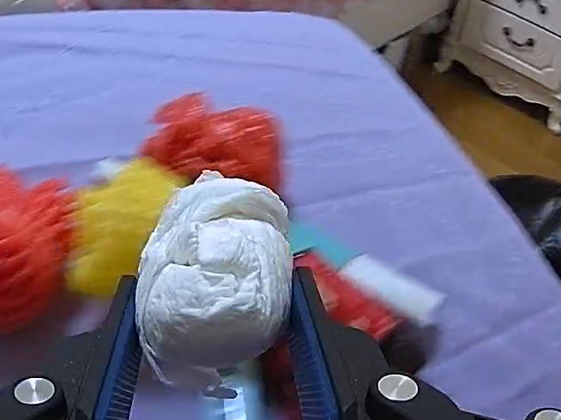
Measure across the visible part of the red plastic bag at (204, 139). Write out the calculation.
Real size ≈ 6.2 cm
Endpoints: (161, 127), (279, 161)
Size in pixels = √((279 - 161)² + (161 - 127)²) = 123 px
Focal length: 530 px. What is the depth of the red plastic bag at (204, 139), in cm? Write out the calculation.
Depth = focal length · real size / size in pixels = 530 · 6.2 / 123 = 26.7 cm
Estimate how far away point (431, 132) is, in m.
0.342
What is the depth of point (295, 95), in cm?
36.1
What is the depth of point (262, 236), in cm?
11.0
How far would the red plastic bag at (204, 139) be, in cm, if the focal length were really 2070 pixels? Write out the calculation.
Depth = focal length · real size / size in pixels = 2070 · 6.2 / 123 = 104.3 cm
